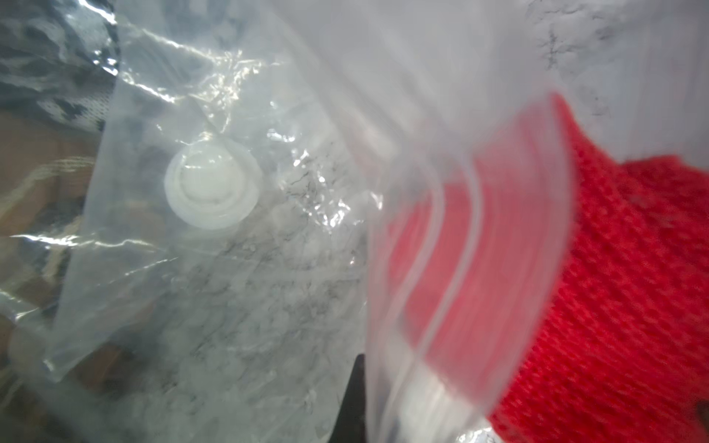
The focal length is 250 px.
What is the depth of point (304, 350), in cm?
14.5
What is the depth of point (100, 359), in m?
0.149
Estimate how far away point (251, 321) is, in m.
0.151
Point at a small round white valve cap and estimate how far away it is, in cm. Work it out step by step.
Position in the image: (212, 176)
Edges: (164, 178), (259, 191)
Span in the image = sqrt((259 - 164)^2 + (191 - 178)^2) = 96 px
True span: about 6.9 cm
Distance from the camera = focal length * true span / span in the image = 250 * 6.9 / 96 = 18.0 cm
